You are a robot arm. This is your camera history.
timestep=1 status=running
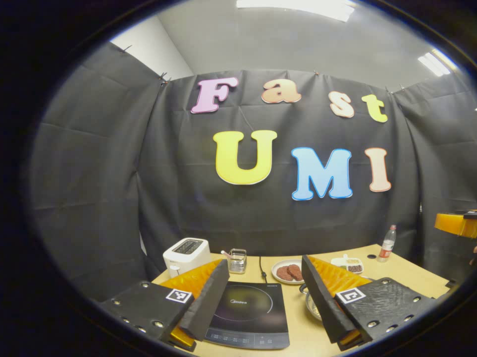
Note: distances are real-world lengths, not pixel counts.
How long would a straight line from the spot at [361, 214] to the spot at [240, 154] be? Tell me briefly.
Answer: roughly 36 inches
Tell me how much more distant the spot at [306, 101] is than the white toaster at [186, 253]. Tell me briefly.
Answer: Approximately 12 inches.
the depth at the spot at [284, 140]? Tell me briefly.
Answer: Looks like 35 inches.
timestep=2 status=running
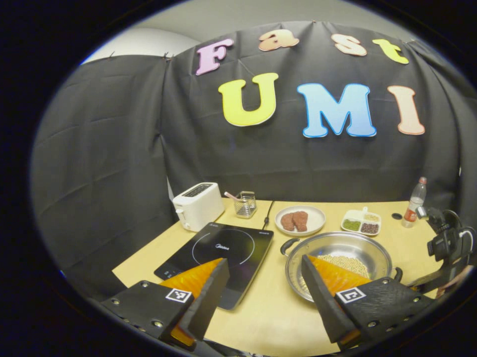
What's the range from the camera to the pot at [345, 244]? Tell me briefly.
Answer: 15 inches or so.
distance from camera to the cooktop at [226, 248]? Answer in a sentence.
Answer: It's roughly 20 inches from the lens.
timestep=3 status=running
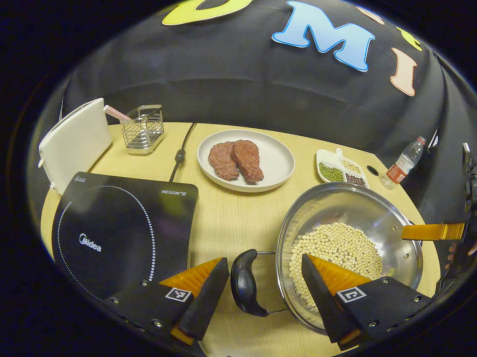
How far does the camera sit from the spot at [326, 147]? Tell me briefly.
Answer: 21 inches or so.
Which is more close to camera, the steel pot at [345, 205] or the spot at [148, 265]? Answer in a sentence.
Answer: The spot at [148, 265] is closest.
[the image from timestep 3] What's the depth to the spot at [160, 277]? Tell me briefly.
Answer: 5 inches or so.
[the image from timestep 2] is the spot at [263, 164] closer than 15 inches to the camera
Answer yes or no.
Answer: No.
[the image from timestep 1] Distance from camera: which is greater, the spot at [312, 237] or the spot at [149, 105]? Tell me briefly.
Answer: Probably the spot at [149, 105].
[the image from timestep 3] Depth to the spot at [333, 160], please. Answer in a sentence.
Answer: I'd estimate 17 inches.
